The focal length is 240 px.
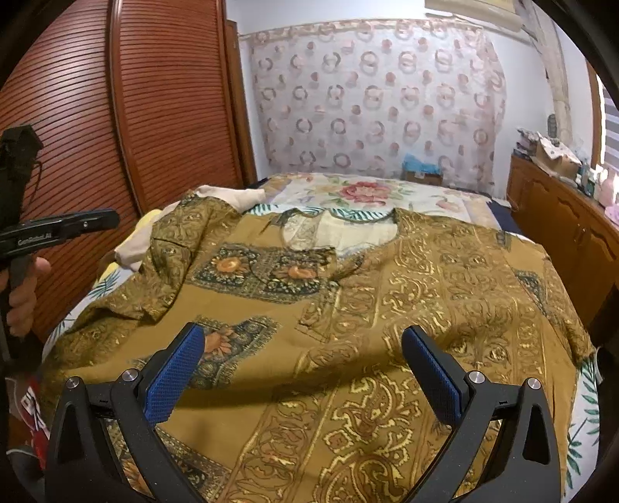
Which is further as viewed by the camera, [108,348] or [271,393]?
[108,348]

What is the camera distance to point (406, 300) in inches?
8.19

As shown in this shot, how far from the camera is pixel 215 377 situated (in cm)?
13.9

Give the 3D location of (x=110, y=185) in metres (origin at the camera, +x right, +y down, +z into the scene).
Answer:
(-0.718, -0.264, 0.638)

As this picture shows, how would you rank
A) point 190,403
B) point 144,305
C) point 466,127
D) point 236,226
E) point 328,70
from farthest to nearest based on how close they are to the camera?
point 328,70 > point 466,127 > point 236,226 > point 144,305 > point 190,403

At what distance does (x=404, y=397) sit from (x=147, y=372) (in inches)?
6.07

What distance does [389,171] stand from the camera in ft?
6.24

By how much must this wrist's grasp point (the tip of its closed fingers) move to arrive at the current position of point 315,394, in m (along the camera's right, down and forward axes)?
(0.007, 0.062, 0.021)

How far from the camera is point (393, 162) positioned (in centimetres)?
184.0

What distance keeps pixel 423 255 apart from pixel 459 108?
6.392 ft

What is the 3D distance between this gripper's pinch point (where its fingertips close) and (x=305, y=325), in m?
0.06

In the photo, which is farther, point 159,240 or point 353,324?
point 159,240

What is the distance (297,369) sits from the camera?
0.14 metres

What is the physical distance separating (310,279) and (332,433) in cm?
15.3

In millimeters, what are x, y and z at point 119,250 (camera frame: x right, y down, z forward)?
(-317, -11, 322)

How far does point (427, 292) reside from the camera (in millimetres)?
211

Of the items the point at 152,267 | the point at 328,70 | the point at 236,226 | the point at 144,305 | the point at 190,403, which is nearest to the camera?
the point at 190,403

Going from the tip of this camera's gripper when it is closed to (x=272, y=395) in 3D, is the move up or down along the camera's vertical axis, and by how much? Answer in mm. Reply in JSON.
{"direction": "down", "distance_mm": 64}

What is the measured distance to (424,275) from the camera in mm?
232

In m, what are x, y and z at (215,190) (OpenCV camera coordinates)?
(-0.172, -0.128, 0.433)

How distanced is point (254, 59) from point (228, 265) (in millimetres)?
2331

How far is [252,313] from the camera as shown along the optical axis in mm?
220

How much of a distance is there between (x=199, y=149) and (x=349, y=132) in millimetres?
1340

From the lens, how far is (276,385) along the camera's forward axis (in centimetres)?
14.5

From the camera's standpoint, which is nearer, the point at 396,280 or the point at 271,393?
the point at 271,393

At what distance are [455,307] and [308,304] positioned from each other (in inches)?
5.13

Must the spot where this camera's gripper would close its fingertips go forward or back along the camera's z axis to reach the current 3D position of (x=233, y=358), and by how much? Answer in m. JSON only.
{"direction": "forward", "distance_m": 0.023}
